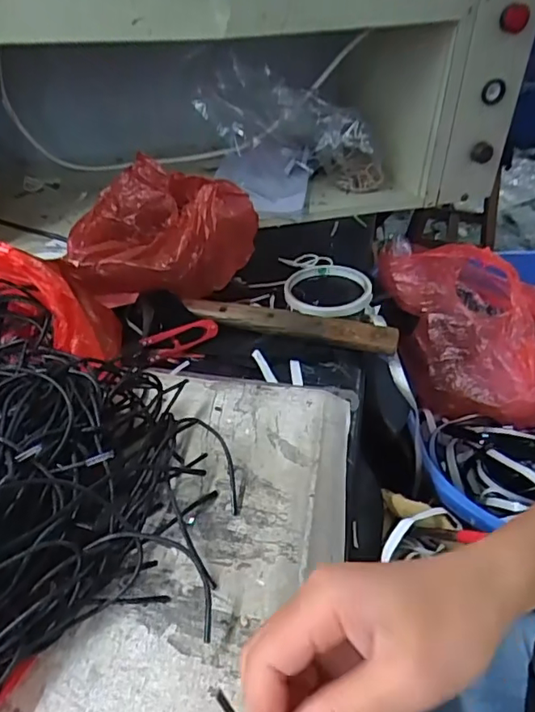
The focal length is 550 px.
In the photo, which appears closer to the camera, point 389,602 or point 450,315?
point 389,602

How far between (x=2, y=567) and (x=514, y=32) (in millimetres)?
695

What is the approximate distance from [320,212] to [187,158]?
0.27 metres

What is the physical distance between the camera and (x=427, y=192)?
69.9cm

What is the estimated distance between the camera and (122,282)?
47.9 centimetres

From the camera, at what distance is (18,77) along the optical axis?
2.121ft

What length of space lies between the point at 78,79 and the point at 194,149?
0.708 ft

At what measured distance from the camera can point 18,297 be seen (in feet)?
1.30

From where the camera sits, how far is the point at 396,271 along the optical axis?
695 millimetres

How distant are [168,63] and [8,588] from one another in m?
0.58

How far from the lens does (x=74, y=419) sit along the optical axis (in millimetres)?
316

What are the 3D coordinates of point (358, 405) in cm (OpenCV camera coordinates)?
(7.1, 3.9, 43.2)

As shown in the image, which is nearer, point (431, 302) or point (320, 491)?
point (320, 491)

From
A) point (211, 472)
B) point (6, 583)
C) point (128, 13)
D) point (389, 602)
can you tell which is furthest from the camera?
point (128, 13)

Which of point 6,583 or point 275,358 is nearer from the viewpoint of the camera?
point 6,583

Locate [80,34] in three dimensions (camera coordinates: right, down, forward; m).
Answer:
(-0.185, -0.319, 0.546)

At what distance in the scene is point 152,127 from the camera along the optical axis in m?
0.80

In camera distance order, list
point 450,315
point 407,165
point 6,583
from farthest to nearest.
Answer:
point 407,165, point 450,315, point 6,583

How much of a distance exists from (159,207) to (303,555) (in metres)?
0.42

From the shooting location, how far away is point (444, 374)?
641mm

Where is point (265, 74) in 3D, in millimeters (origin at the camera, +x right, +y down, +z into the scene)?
(-3, -362, 710)

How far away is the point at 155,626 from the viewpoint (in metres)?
0.27

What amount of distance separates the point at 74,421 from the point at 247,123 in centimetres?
49.3
